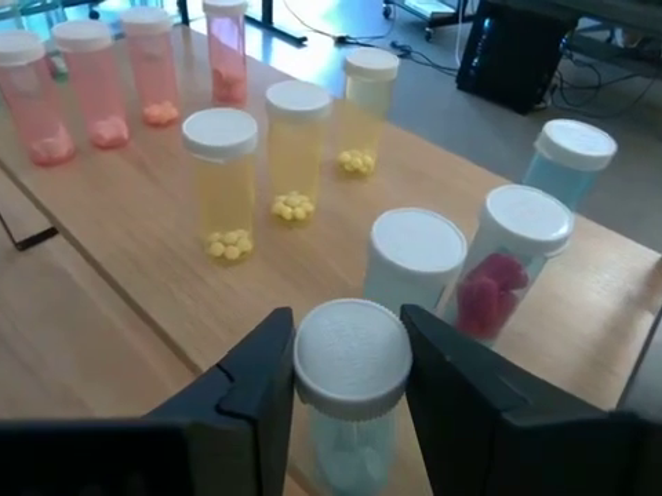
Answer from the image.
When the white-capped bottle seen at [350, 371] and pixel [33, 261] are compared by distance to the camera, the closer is the white-capped bottle seen at [350, 371].
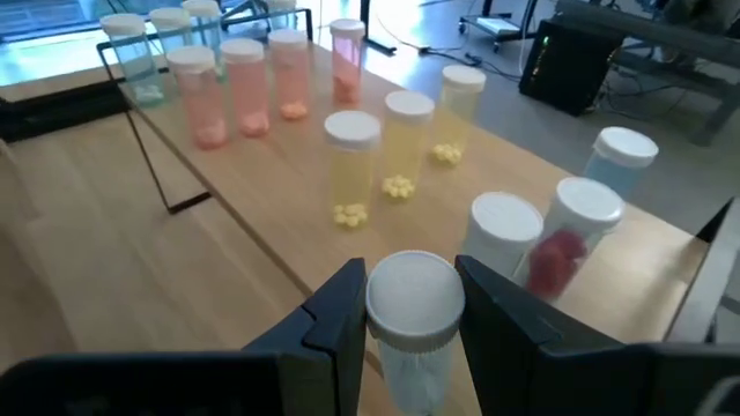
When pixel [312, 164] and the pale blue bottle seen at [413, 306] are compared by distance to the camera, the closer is the pale blue bottle seen at [413, 306].
